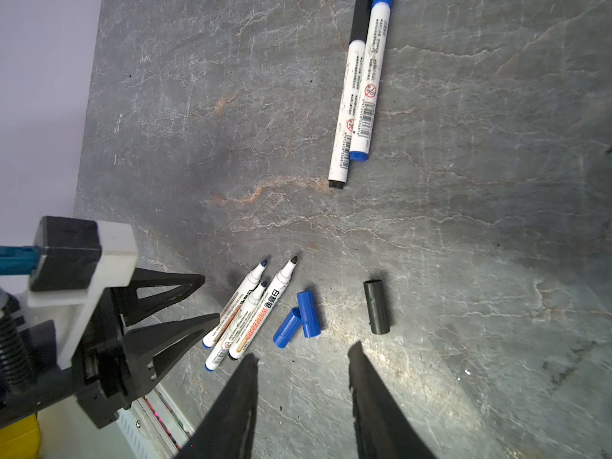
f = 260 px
Prompt: If the gripper moved a little to the left in this view, would it get closer to the black pen cap at pixel <365, 15>?
Response: No

Prompt: Viewed upside down, would the blue pen cap at pixel <306, 301> look lower in the photo than the black pen cap at pixel <365, 15>?
Response: No

Prompt: Suppose the gripper picks items starting from the bottom of the frame and working up. Which of the blue pen cap at pixel <306, 301> or the black pen cap at pixel <365, 15> does it pick second?
Response: The black pen cap

